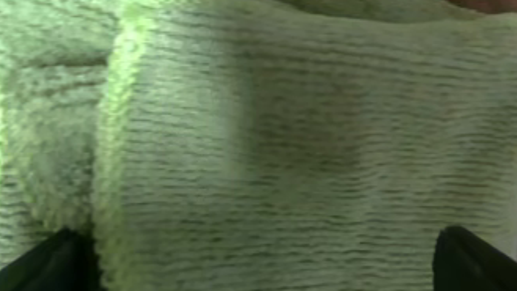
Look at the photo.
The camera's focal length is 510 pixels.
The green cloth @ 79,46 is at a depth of 10.5 cm.
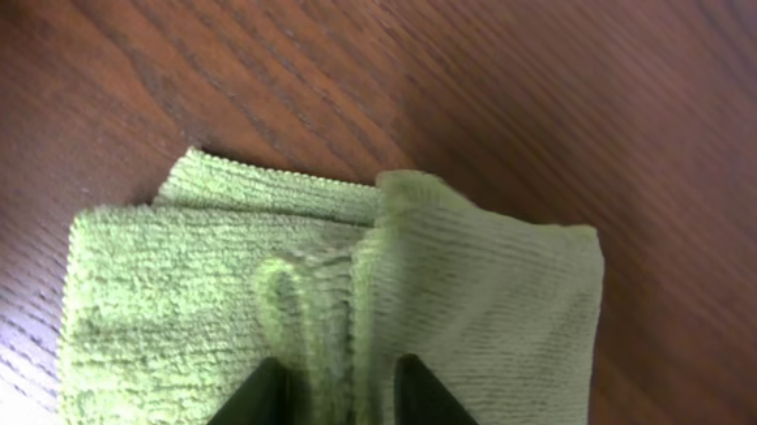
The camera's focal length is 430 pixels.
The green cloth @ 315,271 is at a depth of 11.2 cm.
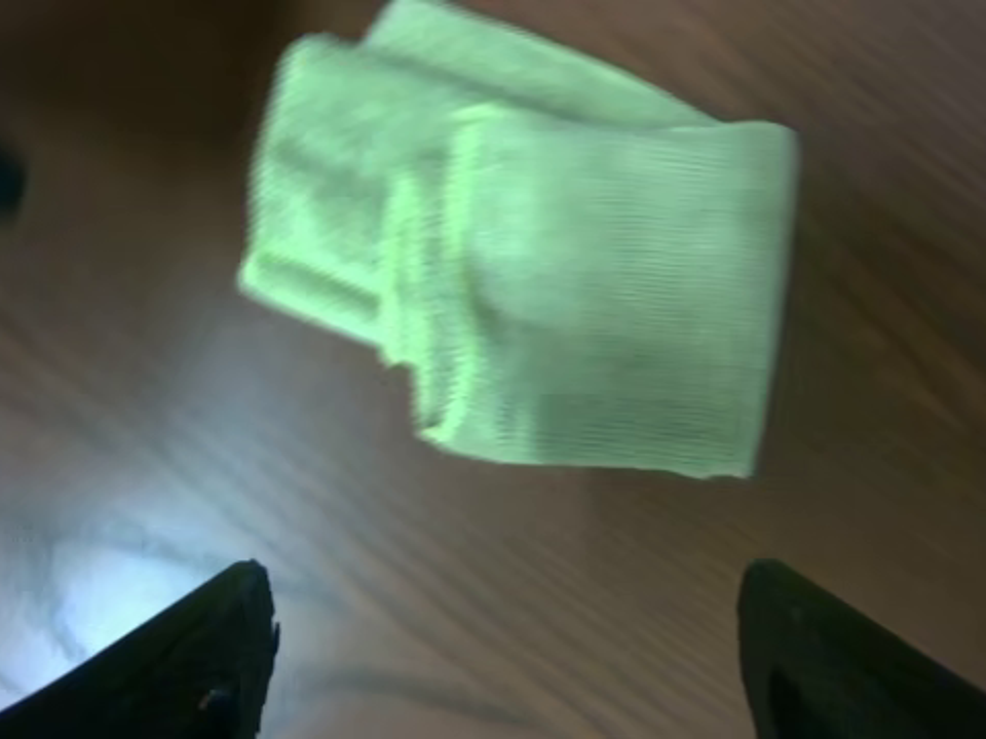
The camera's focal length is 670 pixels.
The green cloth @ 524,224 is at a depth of 20.7 cm.
